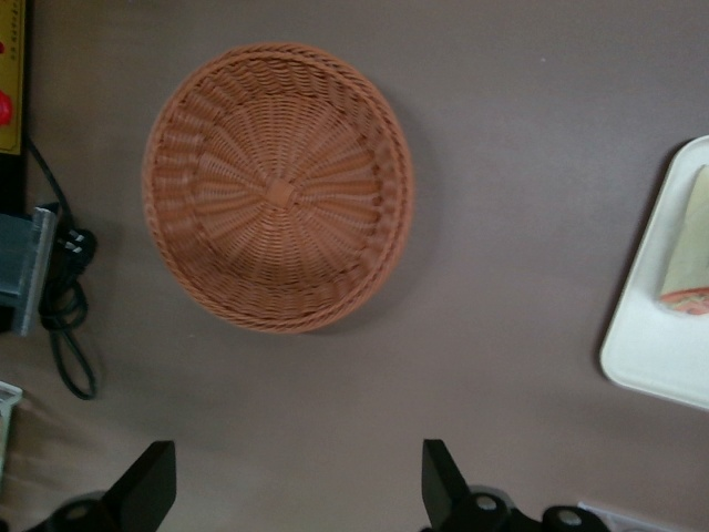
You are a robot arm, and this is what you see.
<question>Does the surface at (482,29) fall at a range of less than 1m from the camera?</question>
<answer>yep</answer>
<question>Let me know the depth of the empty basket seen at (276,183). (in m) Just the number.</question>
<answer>0.487</answer>
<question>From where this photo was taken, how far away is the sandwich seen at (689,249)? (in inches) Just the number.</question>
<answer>17.0</answer>
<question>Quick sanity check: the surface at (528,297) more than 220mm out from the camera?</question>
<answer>yep</answer>
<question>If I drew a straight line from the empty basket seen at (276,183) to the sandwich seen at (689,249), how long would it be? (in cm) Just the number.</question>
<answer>43.8</answer>
